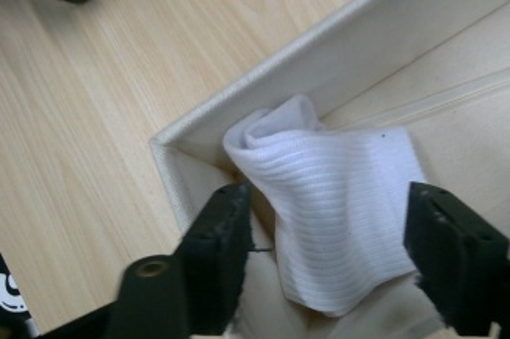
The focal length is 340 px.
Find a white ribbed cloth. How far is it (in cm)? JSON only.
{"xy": [330, 175], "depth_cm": 14.0}
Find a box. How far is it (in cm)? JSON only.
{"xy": [499, 75], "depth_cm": 19.8}
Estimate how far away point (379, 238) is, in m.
0.167
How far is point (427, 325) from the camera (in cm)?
9.8
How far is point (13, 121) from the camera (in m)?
0.232
